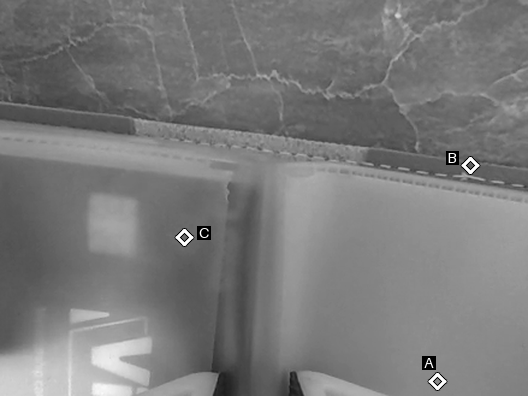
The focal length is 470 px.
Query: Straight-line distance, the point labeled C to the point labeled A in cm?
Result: 5.1cm.
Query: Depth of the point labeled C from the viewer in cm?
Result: 8.2cm.
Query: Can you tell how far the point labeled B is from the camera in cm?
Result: 8.1cm.
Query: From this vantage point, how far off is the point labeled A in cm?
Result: 8.2cm.
